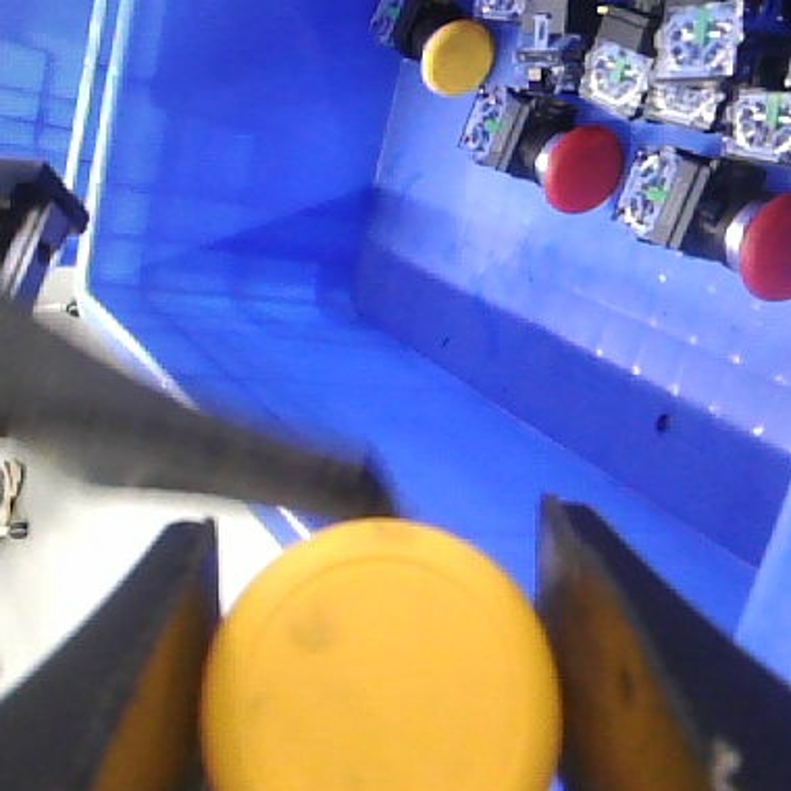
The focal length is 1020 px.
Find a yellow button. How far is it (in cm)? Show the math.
Location: (381, 692)
Endpoints: (207, 676), (554, 676)
Size in the image = 554 − 207 = 347 px
Actual size ≈ 3.3 cm
Distance from the camera = focal length × actual size / size in the image = 1020 × 3.3 / 347 = 9.7 cm
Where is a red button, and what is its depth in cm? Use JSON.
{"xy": [789, 248], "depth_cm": 32.2}
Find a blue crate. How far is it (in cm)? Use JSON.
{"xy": [309, 261], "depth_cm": 55.4}
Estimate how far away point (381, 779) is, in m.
0.093
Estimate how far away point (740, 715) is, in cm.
7.4
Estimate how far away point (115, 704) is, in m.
0.078
